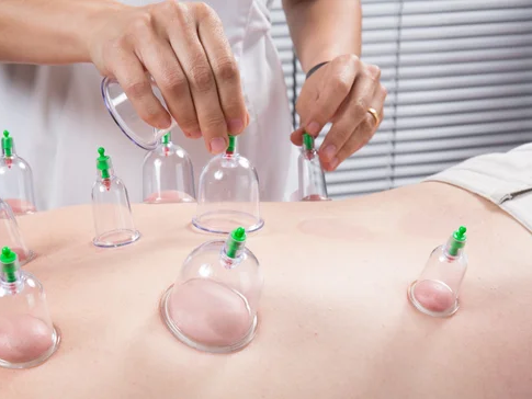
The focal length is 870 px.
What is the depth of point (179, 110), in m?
0.600
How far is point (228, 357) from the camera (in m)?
0.532
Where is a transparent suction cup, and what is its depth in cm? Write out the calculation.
Pixel: (215, 296)
Edge pixels: (197, 349), (240, 228)
Size in pixels = sqrt((240 - 197)^2 + (349 - 228)^2) = 128 px
Physical size ≈ 8.3 cm
Depth = focal length * physical size / size in pixels = 870 * 8.3 / 128 = 56.4 cm
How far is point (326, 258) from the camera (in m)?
0.607
